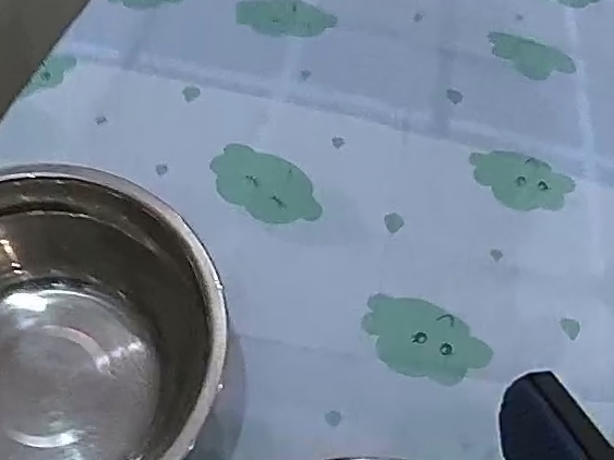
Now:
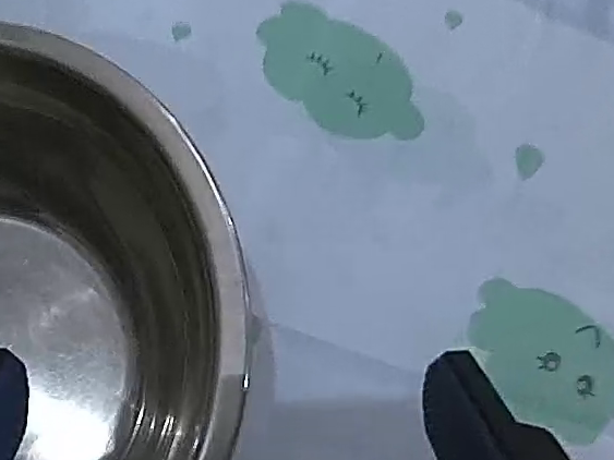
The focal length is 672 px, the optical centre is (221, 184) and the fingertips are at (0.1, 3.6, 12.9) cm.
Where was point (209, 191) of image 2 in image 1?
[205, 259]
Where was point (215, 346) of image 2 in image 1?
[208, 353]
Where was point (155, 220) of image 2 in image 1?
[168, 281]
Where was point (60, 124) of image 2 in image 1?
[101, 225]
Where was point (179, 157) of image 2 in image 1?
[186, 238]
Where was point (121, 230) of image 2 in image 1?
[144, 285]
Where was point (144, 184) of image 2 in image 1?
[160, 259]
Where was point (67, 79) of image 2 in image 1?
[106, 194]
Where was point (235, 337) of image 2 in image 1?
[220, 346]
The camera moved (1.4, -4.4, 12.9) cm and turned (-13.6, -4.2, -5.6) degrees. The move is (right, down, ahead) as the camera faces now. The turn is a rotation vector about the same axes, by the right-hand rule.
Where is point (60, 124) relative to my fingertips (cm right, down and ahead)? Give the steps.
Same point in image 1: (101, 225)
Lens distortion: small
With the camera's turn undone = (101, 225) rotated by (13.6, 4.2, 5.6) degrees = (154, 55)
Shift in x = 154 − 60 = 94 px
Pixels from centre = 154 − 221 = -67 px
Depth = (focal length × move right − pixels from centre × move ahead) ÷ shift = (672 × 1.4 − (-67) × 12.9) ÷ 94 = (940.8 − (-864.3)) ÷ 94 = 1805.1 ÷ 94 = 19.2 cm
Right of the camera = (x − centre x) × depth ÷ focal length = (60 − 221) × 19.2 ÷ 672 = -4.6 cm
Down from the camera = (y − centre y) × depth ÷ focal length = (124 − 184) × 19.2 ÷ 672 = -1.7 cm
From the fingertips = (right, down, depth) − fingertips = (-4.6, -1.7, 19.2) − (0.1, 3.6, 12.9) = (-4.7, -5.3, 6.3) cm
Between the fingers? no
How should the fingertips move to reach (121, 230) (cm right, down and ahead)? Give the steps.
Same point in image 1: (144, 285)
Lens distortion: small
With the camera's turn undone = (144, 285) rotated by (13.6, 4.2, 5.6) degrees = (192, 119)
Shift in y = 119 − 230 = -111 px
Pixels from centre = 119 − 184 = -65 px
Depth = (focal length × move down − pixels from centre × move ahead) ÷ shift = (672 × (-4.4) − (-65) × 12.9) ÷ (-111) = (-2956.8 − (-838.5)) ÷ (-111) = -2118.3 ÷ (-111) = 19.1 cm
Right of the camera = (x − centre x) × depth ÷ focal length = (121 − 221) × 19.1 ÷ 672 = -2.8 cm
Down from the camera = (y − centre y) × depth ÷ focal length = (230 − 184) × 19.1 ÷ 672 = 1.3 cm
From the fingertips = (right, down, depth) − fingertips = (-2.8, 1.3, 19.1) − (0.1, 3.6, 12.9) = (-2.9, -2.3, 6.2) cm
Between the fingers? no
